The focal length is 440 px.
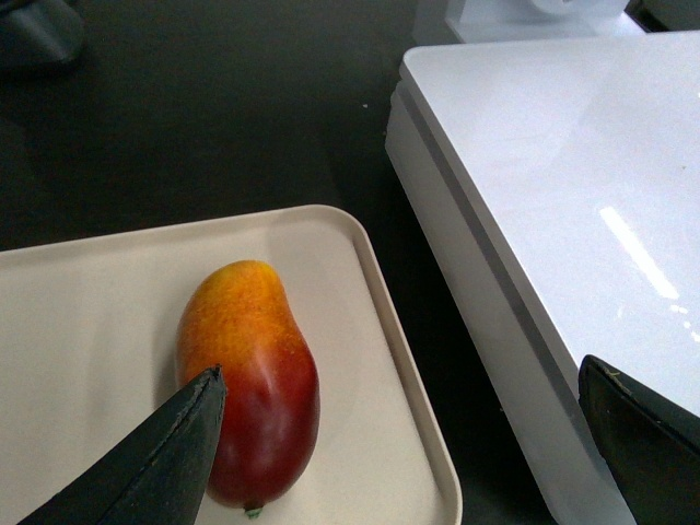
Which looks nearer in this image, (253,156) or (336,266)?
(336,266)

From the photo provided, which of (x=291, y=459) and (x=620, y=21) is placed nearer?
(x=291, y=459)

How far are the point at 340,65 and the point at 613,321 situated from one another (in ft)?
1.131

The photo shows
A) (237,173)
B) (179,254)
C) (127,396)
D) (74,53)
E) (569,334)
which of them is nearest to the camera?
(569,334)

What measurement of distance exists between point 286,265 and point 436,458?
143mm

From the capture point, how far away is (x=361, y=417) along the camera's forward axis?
23.0 cm

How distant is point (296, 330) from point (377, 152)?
18.7cm

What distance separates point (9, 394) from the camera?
0.221 metres

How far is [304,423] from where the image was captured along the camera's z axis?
0.189m

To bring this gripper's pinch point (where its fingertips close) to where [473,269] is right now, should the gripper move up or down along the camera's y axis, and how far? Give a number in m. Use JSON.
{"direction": "up", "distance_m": 0.024}

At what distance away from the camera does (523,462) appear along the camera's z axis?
222 mm

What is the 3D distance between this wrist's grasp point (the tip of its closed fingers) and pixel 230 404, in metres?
0.102

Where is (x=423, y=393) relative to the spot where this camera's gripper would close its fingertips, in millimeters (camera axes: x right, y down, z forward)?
(24, 41, 129)

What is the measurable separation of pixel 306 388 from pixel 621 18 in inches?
16.83

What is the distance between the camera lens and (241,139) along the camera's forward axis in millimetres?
346

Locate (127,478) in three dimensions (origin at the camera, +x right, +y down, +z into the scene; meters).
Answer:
(-0.036, 0.032, 0.066)

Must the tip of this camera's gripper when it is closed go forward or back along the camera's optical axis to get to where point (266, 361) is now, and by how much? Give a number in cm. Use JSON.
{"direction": "forward", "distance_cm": 8.9}

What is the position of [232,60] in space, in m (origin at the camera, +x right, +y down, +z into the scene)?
(-0.119, -0.196, 0.405)

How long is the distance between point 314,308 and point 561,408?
0.477 ft

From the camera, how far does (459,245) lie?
0.225 meters

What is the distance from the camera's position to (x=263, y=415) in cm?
17.8

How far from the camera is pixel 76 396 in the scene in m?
0.223

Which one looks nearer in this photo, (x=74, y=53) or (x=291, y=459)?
(x=291, y=459)

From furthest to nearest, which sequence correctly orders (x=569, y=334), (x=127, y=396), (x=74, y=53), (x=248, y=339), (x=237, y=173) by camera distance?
(x=74, y=53), (x=237, y=173), (x=127, y=396), (x=248, y=339), (x=569, y=334)

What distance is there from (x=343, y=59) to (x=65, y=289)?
0.313 metres

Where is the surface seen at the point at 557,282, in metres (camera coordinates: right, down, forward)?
(0.082, 0.005, 0.184)

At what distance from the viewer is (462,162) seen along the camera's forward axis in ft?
0.718
